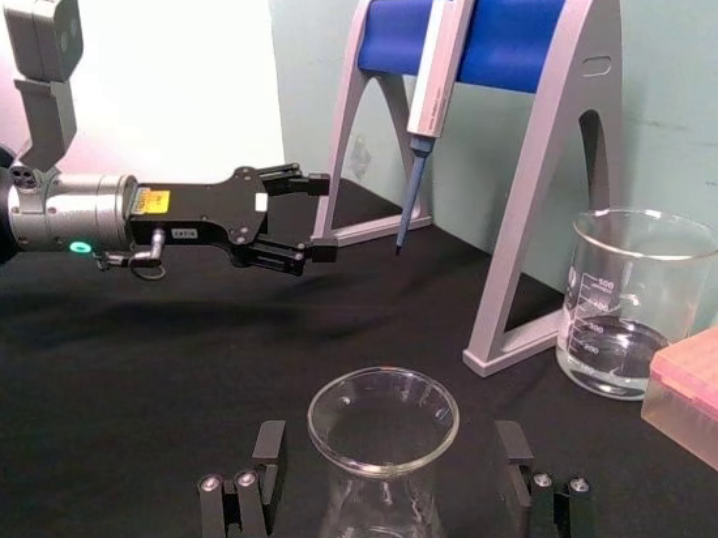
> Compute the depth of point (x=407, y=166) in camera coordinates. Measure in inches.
I'd estimate 25.8 in.
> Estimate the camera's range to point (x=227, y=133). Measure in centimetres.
About 106.2 cm from the camera.
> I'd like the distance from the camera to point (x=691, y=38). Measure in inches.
The depth is 14.0 in.
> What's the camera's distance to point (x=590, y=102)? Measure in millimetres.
Around 344 mm.
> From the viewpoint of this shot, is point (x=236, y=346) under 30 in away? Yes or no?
Yes
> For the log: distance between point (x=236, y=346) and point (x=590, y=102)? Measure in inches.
Estimated: 13.1 in.
